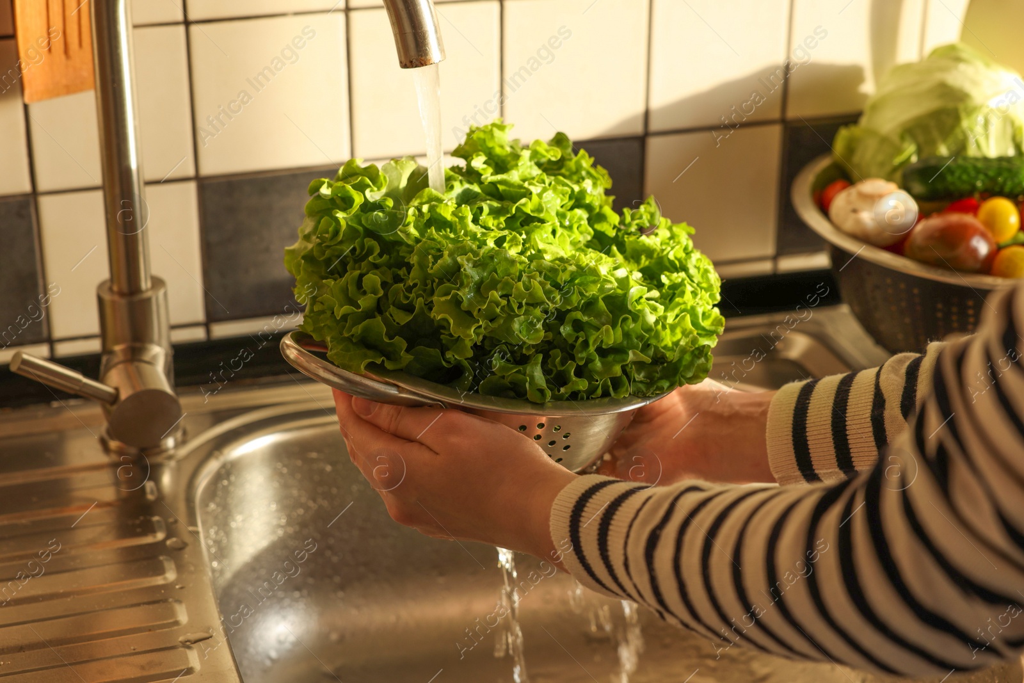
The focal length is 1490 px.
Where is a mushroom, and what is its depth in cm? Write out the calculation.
Location: (868, 213)
Edges: (832, 204), (912, 220)
Span in the image = sqrt((912 - 832)^2 + (220 - 204)^2) = 82 px
Physical span: about 6.3 cm
Distance = focal length * physical span / span in the image = 1490 * 6.3 / 82 = 114.5 cm
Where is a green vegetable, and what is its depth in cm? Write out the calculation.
Location: (503, 278)
Edges: (291, 247), (718, 312)
Span in the image = sqrt((718 - 291)^2 + (312 - 247)^2) = 432 px
Physical span: about 24.9 cm
Distance = focal length * physical span / span in the image = 1490 * 24.9 / 432 = 85.9 cm
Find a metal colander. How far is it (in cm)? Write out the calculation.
Location: (536, 421)
Edges: (281, 350), (619, 433)
Span in the image = sqrt((619 - 281)^2 + (433 - 350)^2) = 348 px
Physical span: about 19.9 cm
Distance = focal length * physical span / span in the image = 1490 * 19.9 / 348 = 85.2 cm
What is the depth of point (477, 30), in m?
1.141
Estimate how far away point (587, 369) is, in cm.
85.2
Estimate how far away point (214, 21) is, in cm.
107.7
